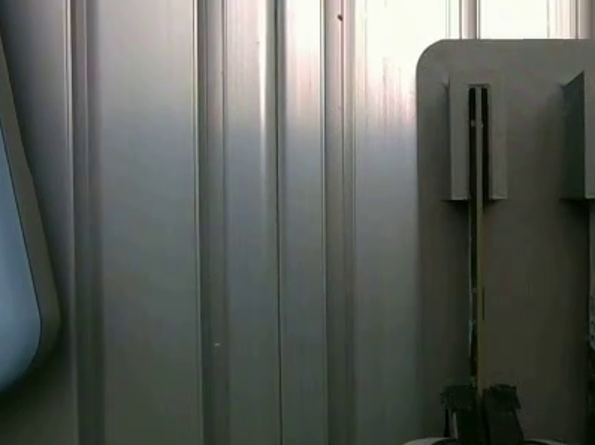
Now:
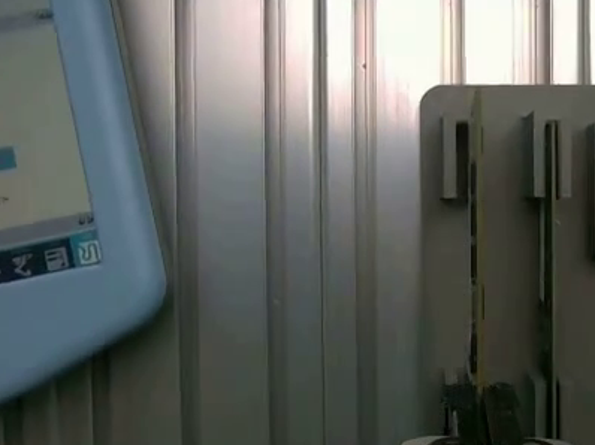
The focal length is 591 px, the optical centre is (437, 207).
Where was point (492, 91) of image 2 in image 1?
[520, 48]
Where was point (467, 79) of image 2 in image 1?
[482, 36]
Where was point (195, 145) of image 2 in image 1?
[99, 127]
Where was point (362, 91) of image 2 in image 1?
[336, 53]
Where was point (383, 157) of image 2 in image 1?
[364, 145]
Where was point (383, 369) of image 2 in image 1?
[366, 442]
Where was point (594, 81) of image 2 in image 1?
out of view
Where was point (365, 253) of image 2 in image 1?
[340, 278]
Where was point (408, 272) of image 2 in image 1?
[401, 306]
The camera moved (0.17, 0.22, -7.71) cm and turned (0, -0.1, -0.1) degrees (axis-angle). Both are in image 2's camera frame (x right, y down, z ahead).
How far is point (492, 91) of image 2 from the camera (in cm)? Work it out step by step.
In image 1: (520, 48)
Lens distortion: small
With the camera's turn undone = (520, 48) rotated by (0, 0.1, 0.1) degrees = (521, 48)
Disparity in y = 48 - 91 = -43 px
Pixels from centre = 48 - 207 = -159 px
Depth = (focal length · move down - pixels from centre · move ahead) / disparity = (591 · 0.22 - (-159) · (-7.71)) / (-43) = (130.02 - 1225.89) / (-43) = -1095.87 / (-43) = 25.5 cm
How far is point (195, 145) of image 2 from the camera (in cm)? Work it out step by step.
In image 1: (99, 127)
Lens distortion: small
With the camera's turn undone = (99, 127) rotated by (0, 0.1, 0.1) degrees = (101, 126)
Disparity in x = 101 - 195 = -94 px
Pixels from centre = 101 - 437 = -336 px
Depth = (focal length · move right - pixels from centre · move ahead) / disparity = (591 · 0.17 - (-336) · (-7.71)) / (-94) = (100.47 - 2590.56) / (-94) = -2490.09 / (-94) = 26.5 cm
